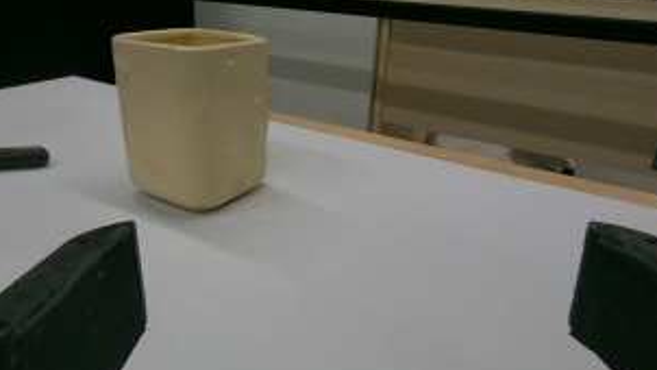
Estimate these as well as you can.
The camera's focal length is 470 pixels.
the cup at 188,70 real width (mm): 96
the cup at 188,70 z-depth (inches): 10.8
